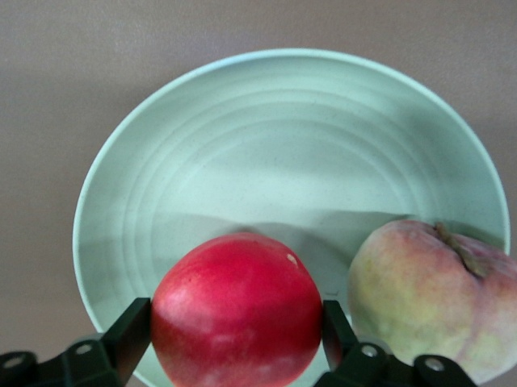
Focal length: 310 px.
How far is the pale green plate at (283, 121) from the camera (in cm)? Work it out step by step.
Actual size ≈ 19.7 cm
Edges: (79, 197), (496, 172)
Apparent size = sqrt((496 - 79)^2 + (197 - 172)^2) = 418 px
Distance = focal length * actual size / apparent size = 310 * 19.7 / 418 = 14.6 cm
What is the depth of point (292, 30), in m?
0.154
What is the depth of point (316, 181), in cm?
17.4
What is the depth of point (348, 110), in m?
0.155
